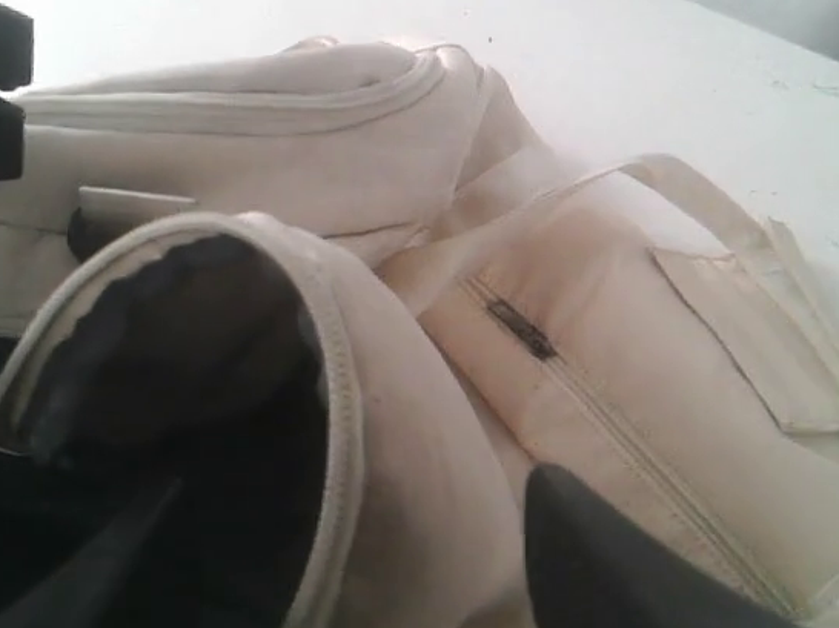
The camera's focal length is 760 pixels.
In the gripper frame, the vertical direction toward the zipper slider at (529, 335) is down.
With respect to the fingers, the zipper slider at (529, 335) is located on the right.
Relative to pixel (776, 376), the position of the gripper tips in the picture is lower.
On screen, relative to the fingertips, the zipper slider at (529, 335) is higher.
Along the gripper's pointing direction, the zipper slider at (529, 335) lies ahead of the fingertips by 22.9 centimeters.
